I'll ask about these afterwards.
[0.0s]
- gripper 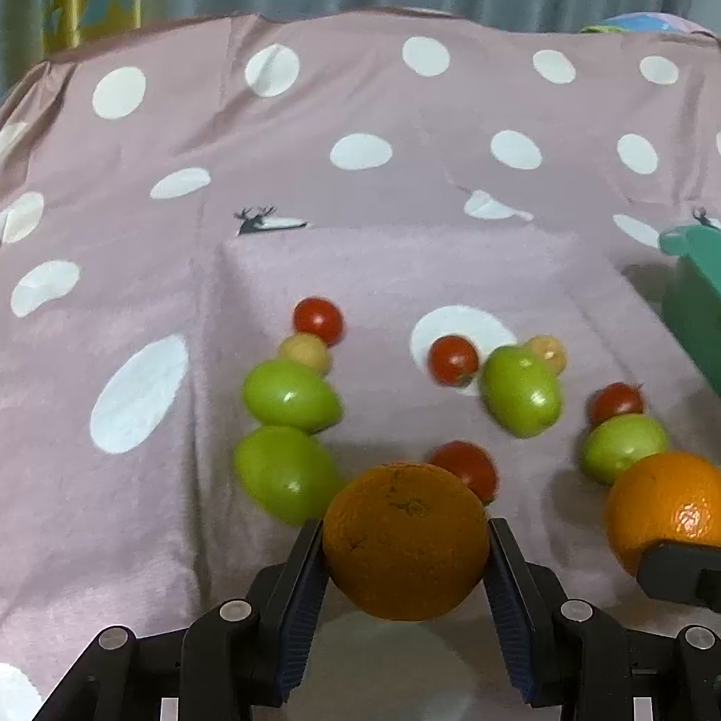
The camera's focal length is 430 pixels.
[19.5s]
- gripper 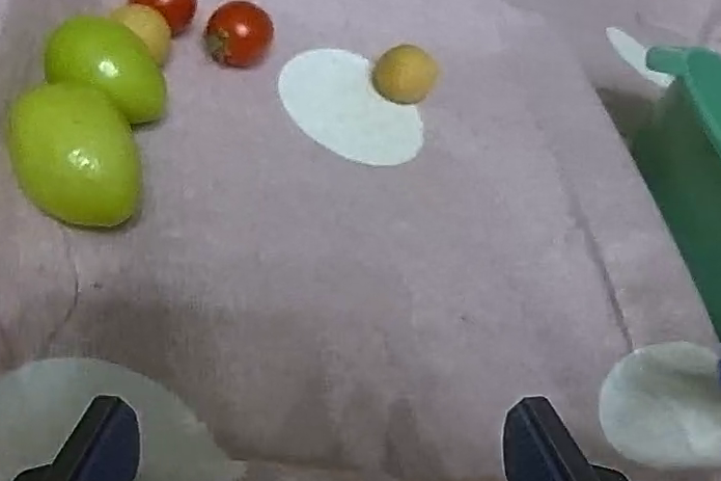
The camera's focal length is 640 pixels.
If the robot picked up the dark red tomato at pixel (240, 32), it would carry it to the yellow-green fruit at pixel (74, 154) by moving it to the left in the frame.
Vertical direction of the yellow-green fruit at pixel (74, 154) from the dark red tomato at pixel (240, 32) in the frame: down
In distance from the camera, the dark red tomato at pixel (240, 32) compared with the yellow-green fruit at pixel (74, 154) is farther.
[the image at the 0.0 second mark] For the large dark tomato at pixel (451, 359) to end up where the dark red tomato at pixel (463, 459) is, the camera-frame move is 0.0 cm to the right, 4.8 cm down and 4.3 cm back.
